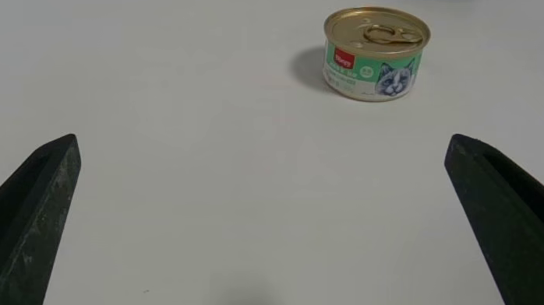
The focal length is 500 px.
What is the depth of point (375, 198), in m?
0.27
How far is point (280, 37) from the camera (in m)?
0.40
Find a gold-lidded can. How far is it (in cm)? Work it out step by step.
Pixel: (376, 34)
Edge pixels: (325, 52), (420, 55)
Apparent size = √((420 − 325)² + (55 − 52)²) = 95 px
True size ≈ 5.8 cm
Depth = focal length × true size ÷ apparent size = 500 × 5.8 ÷ 95 = 30.5 cm
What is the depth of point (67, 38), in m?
0.41
